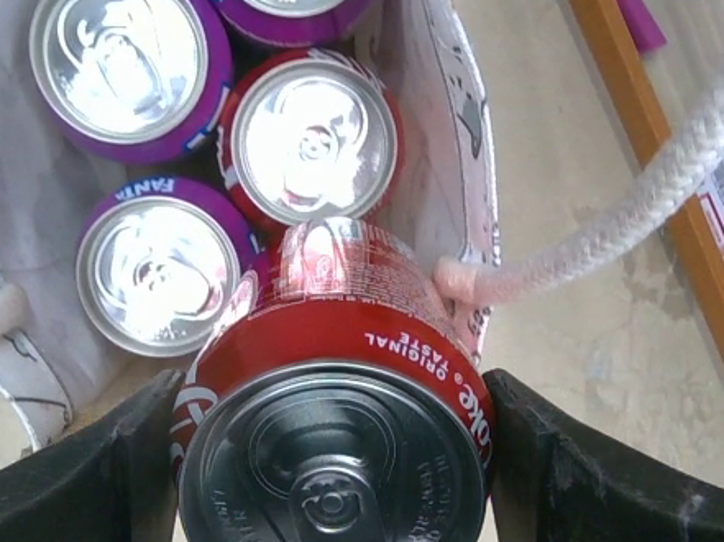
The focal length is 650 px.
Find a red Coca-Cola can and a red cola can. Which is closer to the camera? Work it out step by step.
Red Coca-Cola can: pixel (309, 132), depth ≈ 20.8 cm
Red cola can: pixel (332, 411), depth ≈ 10.9 cm
Depths: 10.9 < 20.8
Closer: red cola can
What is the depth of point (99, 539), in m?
0.088
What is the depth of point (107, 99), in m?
0.201
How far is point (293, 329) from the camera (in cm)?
11.6
